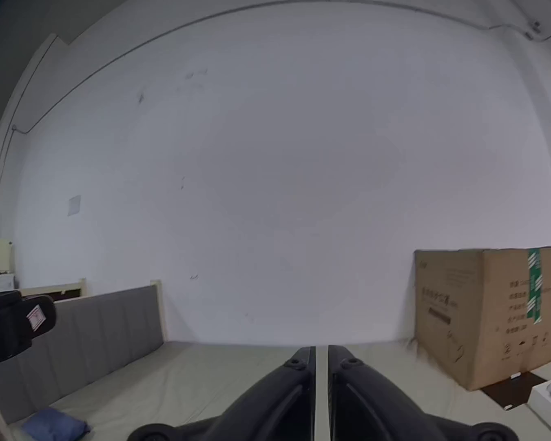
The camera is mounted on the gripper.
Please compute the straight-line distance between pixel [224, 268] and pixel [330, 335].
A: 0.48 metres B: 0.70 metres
B

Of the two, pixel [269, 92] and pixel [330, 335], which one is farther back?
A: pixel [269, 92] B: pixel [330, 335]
A

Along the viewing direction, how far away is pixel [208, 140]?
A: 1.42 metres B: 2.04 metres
A

